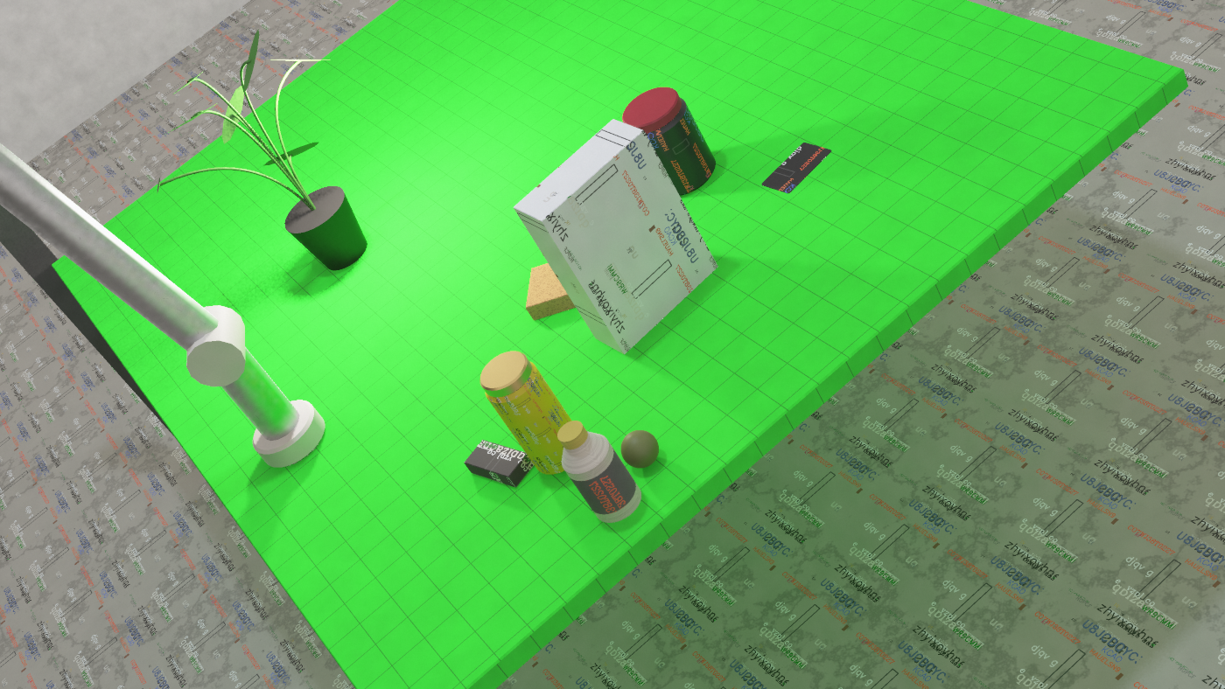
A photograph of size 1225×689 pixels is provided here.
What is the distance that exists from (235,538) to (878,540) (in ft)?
4.325

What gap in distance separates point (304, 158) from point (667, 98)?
84.4 cm

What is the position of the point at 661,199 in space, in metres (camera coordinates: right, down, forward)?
(0.058, -0.172, 2.006)

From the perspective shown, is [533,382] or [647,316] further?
[647,316]

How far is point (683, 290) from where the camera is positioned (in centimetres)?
207.2

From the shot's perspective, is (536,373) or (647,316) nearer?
(536,373)

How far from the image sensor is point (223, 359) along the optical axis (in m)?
2.082

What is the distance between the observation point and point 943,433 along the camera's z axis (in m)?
2.600

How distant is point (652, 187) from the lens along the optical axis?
6.536ft

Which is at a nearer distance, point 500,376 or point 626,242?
point 500,376

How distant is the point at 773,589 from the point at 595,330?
2.135 ft

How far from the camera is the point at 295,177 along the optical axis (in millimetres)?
2423

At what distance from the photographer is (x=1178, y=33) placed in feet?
9.962

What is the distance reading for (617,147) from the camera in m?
1.956

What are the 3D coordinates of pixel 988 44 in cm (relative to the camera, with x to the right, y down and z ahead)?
(48.5, -38.8, 217.4)

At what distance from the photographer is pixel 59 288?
303.2cm

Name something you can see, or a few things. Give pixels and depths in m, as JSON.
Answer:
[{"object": "box", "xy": [499, 462], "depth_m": 1.977}, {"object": "jar", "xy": [527, 407], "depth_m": 1.876}]

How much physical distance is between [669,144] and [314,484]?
2.067 ft
